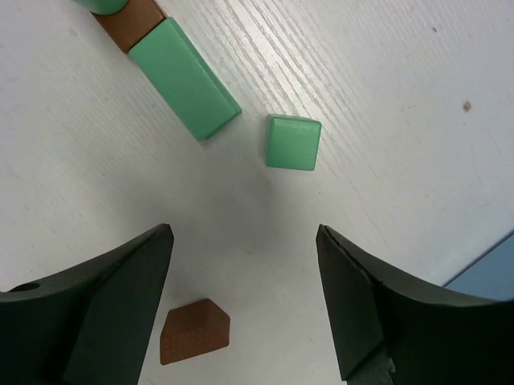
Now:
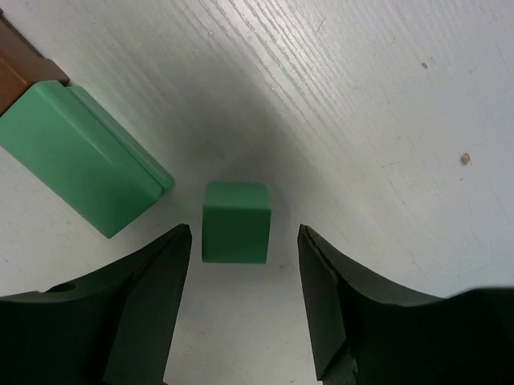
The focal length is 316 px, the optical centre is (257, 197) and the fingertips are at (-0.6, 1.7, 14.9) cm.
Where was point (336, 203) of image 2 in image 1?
[365, 138]
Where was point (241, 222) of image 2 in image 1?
[297, 136]
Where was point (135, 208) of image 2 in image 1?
[220, 120]
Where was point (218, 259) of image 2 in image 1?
[277, 165]
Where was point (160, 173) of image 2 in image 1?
[234, 102]
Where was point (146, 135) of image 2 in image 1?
[223, 76]
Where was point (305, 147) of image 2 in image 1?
[343, 89]
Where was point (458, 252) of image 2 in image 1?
[464, 189]
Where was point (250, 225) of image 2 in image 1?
[304, 141]
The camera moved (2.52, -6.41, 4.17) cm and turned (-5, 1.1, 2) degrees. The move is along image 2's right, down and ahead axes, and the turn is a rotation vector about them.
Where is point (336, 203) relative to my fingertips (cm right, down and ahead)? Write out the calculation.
Match in image 1: (365, 138)
Lens distortion: small
With the camera's turn undone = (365, 138) rotated by (5, -1.1, -2) degrees = (358, 106)
Parallax in y = 106 - 203 = -97 px
Pixels from centre = 106 - 197 = -91 px
Depth = (focal length * move down - pixels from centre * move ahead) / parallax = (316 * (-6.41) - (-91) * 4.17) / (-97) = (-2025.56 - (-379.47)) / (-97) = -1646.09 / (-97) = 17.0 cm
Right of the camera = (x - centre x) * depth / focal length = (336 - 257) * 17.0 / 316 = 4.2 cm
Down from the camera = (y - centre y) * depth / focal length = (203 - 197) * 17.0 / 316 = 0.3 cm
From the fingertips = (right, down, depth) - fingertips = (4.2, 0.3, 17.0) - (-0.6, 1.7, 14.9) = (4.8, -1.4, 2.1) cm
Would the fingertips close on that exact spot? no
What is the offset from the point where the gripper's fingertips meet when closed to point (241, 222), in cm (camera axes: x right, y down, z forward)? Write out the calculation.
Match in image 1: (297, 136)
Lens distortion: small
With the camera's turn undone = (297, 136) rotated by (5, -1.1, -2) degrees = (289, 106)
Parallax in y = 106 - 222 = -116 px
Pixels from centre = 106 - 197 = -91 px
Depth = (focal length * move down - pixels from centre * move ahead) / parallax = (316 * (-6.41) - (-91) * 4.17) / (-116) = (-2025.56 - (-379.47)) / (-116) = -1646.09 / (-116) = 14.2 cm
Right of the camera = (x - centre x) * depth / focal length = (241 - 257) * 14.2 / 316 = -0.7 cm
Down from the camera = (y - centre y) * depth / focal length = (222 - 197) * 14.2 / 316 = 1.1 cm
From the fingertips = (right, down, depth) - fingertips = (-0.7, 1.1, 14.2) - (-0.6, 1.7, 14.9) = (-0.1, -0.6, -0.7) cm
Would the fingertips close on that exact spot? yes
